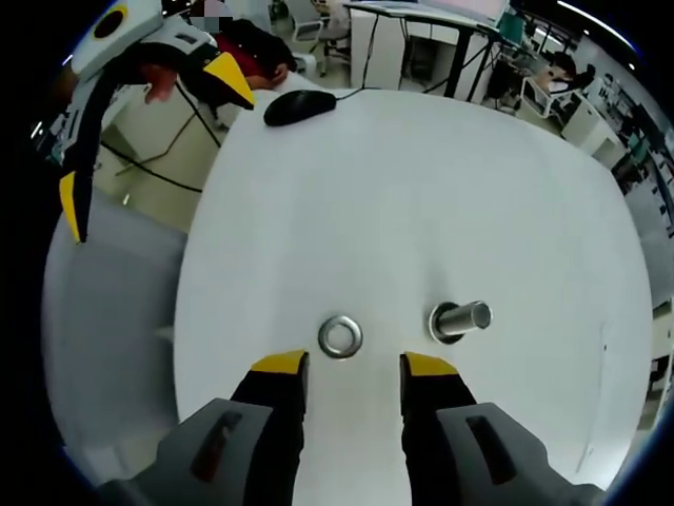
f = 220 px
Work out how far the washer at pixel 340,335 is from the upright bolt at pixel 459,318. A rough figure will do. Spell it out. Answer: Nine centimetres
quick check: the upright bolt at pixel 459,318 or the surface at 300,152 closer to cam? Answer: The upright bolt at pixel 459,318
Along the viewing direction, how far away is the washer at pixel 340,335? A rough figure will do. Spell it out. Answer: Seventeen centimetres
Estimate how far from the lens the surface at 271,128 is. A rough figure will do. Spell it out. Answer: Twenty-seven centimetres
